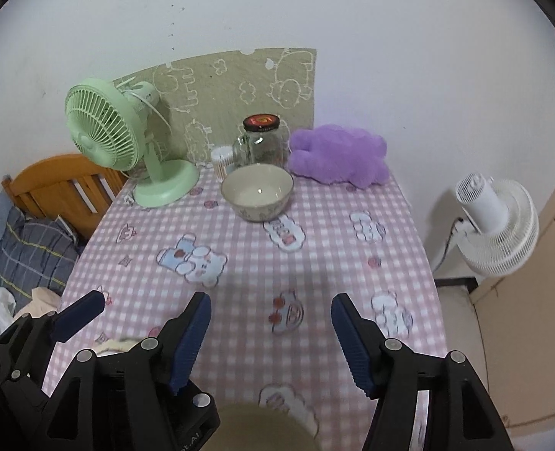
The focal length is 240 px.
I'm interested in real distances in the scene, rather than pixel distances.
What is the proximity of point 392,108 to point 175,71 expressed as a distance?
0.506 meters

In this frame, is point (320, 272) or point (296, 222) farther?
point (296, 222)

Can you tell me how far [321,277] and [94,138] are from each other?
46.0 centimetres

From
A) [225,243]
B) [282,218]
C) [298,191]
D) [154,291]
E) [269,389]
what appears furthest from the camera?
[298,191]

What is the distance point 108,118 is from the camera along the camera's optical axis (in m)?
0.278

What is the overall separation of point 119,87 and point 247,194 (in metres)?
0.356

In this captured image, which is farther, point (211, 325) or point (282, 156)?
point (282, 156)

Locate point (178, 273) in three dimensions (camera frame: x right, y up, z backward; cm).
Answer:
(-16.8, -8.0, -36.9)

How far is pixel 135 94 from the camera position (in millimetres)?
355

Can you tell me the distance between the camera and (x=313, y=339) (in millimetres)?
292

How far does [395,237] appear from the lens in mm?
406

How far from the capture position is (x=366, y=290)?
338mm

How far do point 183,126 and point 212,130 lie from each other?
0.080 meters

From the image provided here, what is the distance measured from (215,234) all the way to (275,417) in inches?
12.80

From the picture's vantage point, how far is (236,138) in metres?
0.555

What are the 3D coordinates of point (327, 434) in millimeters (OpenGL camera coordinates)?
(64, -255, -199)

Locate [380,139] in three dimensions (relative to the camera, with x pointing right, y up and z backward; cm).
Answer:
(23.6, 19.7, -47.8)

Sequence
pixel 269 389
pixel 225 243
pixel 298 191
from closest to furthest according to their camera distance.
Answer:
pixel 269 389 < pixel 225 243 < pixel 298 191

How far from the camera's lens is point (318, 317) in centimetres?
31.3

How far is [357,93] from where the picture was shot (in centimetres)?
44.8

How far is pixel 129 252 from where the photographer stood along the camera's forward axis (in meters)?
0.400

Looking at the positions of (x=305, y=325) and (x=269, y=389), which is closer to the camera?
(x=269, y=389)

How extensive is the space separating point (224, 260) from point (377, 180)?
1.190 feet
